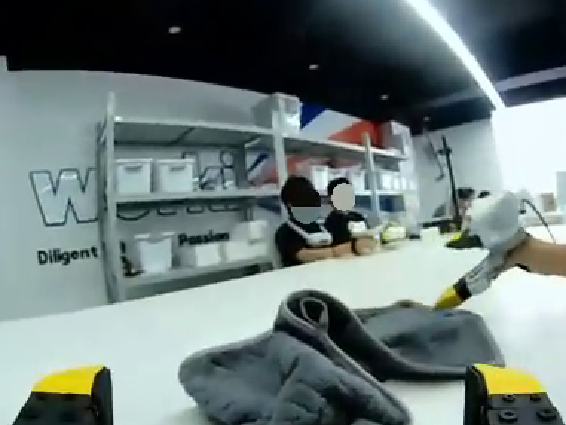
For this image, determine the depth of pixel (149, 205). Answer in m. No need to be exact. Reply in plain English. Maybe 2.6 m.
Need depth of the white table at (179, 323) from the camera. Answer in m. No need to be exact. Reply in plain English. 0.6 m or so.
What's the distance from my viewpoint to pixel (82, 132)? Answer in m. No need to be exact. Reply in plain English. Depth: 2.2 m.
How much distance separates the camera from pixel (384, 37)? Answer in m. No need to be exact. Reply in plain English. Depth: 2.9 m.
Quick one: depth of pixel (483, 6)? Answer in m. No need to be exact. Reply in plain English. I'd say 2.2 m.
